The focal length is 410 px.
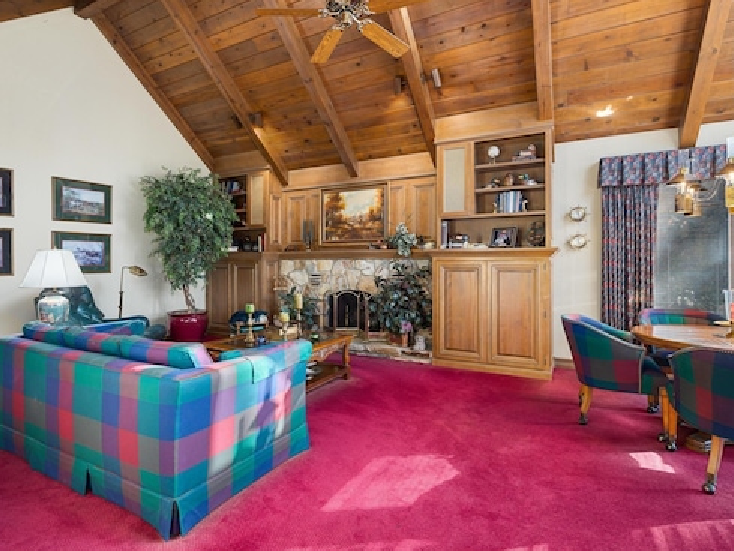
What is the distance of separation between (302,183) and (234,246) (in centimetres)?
166

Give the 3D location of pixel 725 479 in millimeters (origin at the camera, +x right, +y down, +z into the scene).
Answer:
(2136, 1214, 2532)

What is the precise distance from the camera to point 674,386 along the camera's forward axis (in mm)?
2574

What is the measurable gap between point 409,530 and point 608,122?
4.78 m

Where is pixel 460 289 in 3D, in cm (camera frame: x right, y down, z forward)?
(113, 16, 506)

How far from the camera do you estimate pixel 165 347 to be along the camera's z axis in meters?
2.15

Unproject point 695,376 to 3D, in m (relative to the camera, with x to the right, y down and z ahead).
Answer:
(1.82, 0.56, 2.34)

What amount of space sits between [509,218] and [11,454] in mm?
5252

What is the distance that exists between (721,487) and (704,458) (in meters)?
0.38

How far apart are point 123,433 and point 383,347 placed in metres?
3.73

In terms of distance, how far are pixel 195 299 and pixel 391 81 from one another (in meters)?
4.84

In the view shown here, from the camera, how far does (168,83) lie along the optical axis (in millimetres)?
6085

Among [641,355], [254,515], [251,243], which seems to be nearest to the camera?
[254,515]

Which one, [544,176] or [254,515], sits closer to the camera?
[254,515]

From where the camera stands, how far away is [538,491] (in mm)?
2385

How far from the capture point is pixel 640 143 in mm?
4717

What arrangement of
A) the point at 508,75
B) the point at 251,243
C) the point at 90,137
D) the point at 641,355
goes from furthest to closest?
1. the point at 251,243
2. the point at 90,137
3. the point at 508,75
4. the point at 641,355

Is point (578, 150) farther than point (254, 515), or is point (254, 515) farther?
point (578, 150)

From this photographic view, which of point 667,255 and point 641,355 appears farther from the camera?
point 667,255

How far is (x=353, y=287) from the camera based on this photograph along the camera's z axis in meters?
6.20

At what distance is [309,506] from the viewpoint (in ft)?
7.21

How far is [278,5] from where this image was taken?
14.5 feet

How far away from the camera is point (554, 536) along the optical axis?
200 cm
